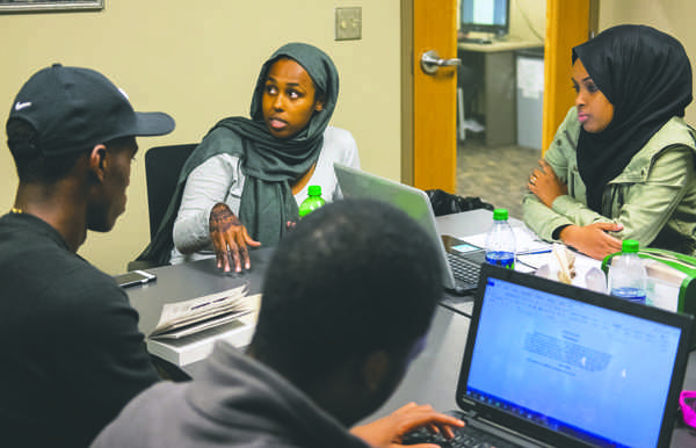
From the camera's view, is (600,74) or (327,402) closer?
(327,402)

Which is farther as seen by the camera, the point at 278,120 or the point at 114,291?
the point at 278,120

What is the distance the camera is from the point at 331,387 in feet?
2.40

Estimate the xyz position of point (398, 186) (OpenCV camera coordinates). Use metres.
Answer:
(0.12, -0.09, 1.76)

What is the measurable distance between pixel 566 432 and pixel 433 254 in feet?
1.79

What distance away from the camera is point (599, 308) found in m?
1.12

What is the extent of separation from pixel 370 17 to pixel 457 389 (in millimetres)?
2401

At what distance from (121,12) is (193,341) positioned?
5.74ft

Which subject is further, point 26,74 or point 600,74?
point 26,74

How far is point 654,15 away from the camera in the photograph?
3.55 metres

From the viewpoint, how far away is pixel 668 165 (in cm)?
208

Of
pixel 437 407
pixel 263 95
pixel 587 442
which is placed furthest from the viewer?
pixel 263 95

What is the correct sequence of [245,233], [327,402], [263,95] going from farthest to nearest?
[263,95], [245,233], [327,402]

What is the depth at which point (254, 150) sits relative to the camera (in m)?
2.39

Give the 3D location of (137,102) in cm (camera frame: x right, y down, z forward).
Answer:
(-82, -47, 292)

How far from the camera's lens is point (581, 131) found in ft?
7.71

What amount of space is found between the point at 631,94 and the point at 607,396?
4.36 feet

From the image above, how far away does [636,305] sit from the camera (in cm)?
109

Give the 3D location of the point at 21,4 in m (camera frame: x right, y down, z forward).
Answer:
(-1.16, -0.78, 2.66)

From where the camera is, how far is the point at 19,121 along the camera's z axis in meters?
1.29

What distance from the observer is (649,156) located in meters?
2.11

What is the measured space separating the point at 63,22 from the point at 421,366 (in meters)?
2.01

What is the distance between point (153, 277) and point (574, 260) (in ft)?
3.52
